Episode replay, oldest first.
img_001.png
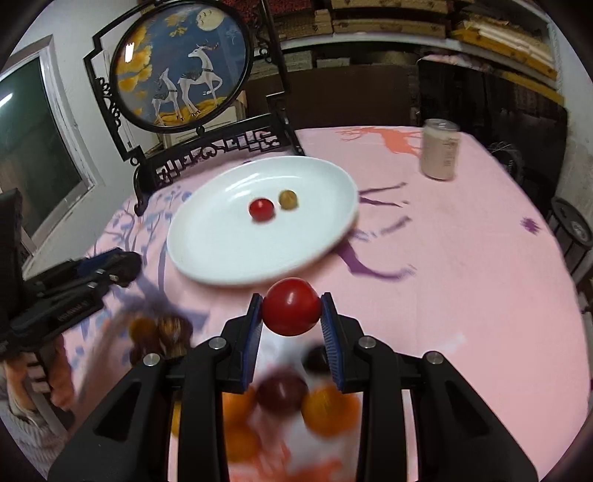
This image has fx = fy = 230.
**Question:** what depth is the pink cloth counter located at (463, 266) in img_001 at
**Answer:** 0.191 m

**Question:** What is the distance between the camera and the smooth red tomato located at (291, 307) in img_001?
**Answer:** 0.106 m

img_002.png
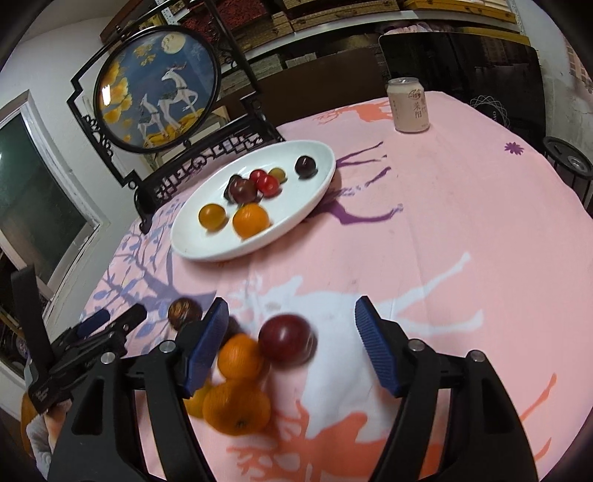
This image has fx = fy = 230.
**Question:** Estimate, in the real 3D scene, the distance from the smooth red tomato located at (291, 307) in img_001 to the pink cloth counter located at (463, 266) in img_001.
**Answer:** 0.200 m

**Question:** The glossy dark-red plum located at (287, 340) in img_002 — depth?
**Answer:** 0.136 m

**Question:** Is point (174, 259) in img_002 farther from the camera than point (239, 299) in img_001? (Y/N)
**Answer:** Y

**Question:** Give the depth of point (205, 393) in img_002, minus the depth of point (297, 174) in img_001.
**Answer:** -0.225 m

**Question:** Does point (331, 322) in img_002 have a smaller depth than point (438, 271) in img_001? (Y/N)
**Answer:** Y

